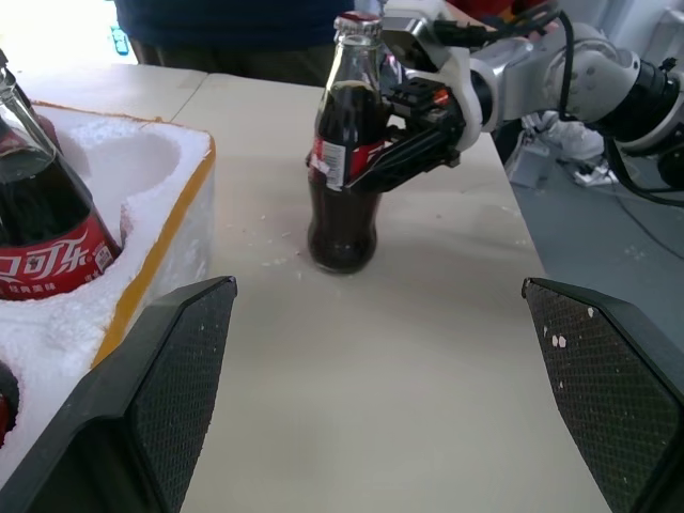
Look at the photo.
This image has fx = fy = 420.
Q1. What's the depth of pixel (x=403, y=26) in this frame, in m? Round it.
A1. It's about 0.27 m away.

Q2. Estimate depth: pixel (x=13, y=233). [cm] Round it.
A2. 16 cm from the camera.

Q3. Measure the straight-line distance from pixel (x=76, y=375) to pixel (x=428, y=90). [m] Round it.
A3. Approximately 0.27 m.

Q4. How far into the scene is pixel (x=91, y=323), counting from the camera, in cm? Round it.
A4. Close to 16 cm.

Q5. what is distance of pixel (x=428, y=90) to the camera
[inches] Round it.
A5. About 12 in.

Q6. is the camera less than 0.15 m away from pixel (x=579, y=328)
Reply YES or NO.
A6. YES.

